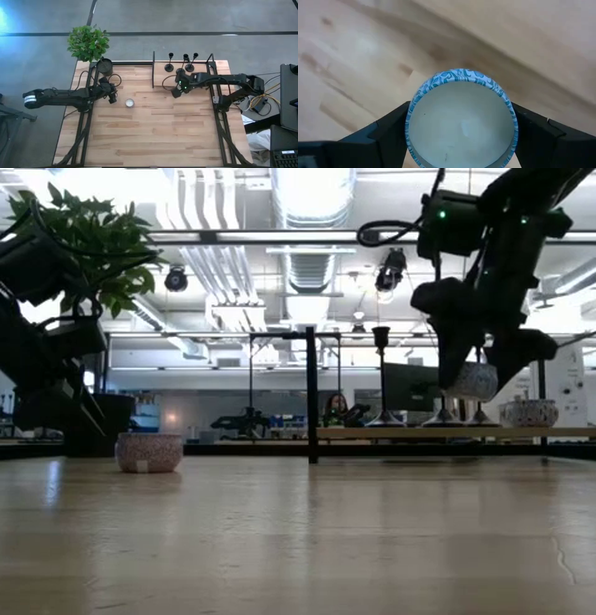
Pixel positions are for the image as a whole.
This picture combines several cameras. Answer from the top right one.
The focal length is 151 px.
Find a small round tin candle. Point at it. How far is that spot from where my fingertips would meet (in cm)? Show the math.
Where the fingertips would meet: pixel (461, 108), depth: about 10.9 cm
Small round tin candle: pixel (462, 119), depth: about 8.2 cm
Forward = object depth - fingertip depth = 8.2 - 10.9 = -2.7 cm
Right of the fingertips: about -0.2 cm
Down from the fingertips: about 0.1 cm
Distance = sqrt(forward^2 + right^2 + down^2) = sqrt((-2.7)^2 + (-0.2)^2 + 0.1^2) = 2.7 cm
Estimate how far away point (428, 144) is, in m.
0.085
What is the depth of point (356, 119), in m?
0.223
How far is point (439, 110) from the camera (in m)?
0.081
